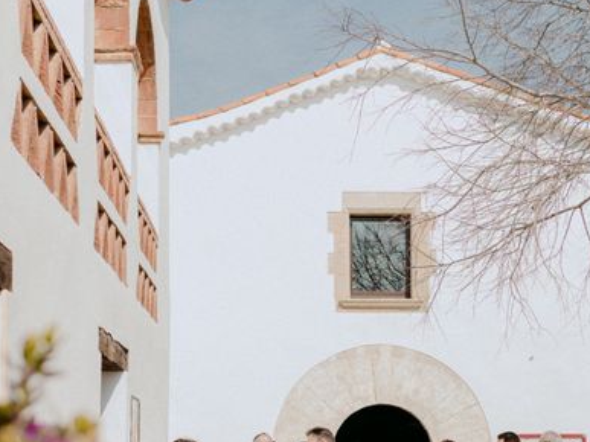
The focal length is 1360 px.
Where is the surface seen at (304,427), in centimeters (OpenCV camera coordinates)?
(13, 289, 1893)

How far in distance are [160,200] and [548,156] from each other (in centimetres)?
785

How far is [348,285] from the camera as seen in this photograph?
19.4m

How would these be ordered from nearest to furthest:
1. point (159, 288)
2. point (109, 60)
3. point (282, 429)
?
1. point (109, 60)
2. point (159, 288)
3. point (282, 429)

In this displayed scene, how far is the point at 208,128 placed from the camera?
1962 cm

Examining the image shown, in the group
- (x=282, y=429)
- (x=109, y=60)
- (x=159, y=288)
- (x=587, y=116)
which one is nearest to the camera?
(x=587, y=116)

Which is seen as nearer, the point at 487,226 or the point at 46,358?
the point at 46,358

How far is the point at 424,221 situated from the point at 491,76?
112 cm

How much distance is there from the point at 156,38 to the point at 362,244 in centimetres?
595

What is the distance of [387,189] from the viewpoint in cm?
1966

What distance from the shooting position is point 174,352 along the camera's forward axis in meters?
19.1

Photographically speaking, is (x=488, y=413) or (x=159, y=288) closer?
(x=159, y=288)

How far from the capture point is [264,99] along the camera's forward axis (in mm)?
19770

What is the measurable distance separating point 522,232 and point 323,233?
1092 cm

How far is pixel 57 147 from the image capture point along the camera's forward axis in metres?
8.15

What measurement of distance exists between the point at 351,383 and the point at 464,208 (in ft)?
34.6

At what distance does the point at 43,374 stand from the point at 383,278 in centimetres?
1769

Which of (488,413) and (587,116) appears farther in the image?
(488,413)

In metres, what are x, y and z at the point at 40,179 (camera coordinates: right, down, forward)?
(-1.36, -0.22, 7.33)

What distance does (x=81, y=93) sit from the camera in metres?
8.93

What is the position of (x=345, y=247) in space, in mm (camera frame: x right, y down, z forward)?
(720, 381, 19441)

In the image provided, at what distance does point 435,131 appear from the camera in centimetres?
901

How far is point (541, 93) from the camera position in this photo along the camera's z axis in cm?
864
